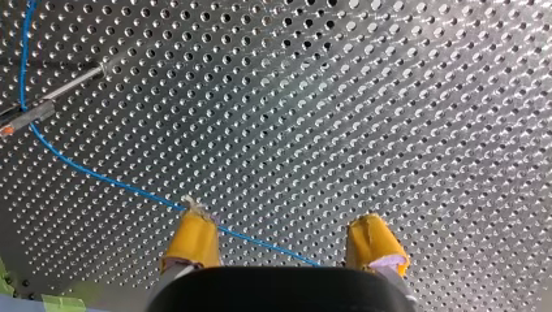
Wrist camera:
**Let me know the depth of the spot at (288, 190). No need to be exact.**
46 cm

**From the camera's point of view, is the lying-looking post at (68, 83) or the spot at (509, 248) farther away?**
The spot at (509, 248)

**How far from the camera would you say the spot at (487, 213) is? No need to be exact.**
44 cm

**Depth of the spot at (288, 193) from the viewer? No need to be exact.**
46 cm

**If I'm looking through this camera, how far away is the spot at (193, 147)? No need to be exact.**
45 cm

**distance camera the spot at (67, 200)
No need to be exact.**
51 cm

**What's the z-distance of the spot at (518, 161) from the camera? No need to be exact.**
40 cm

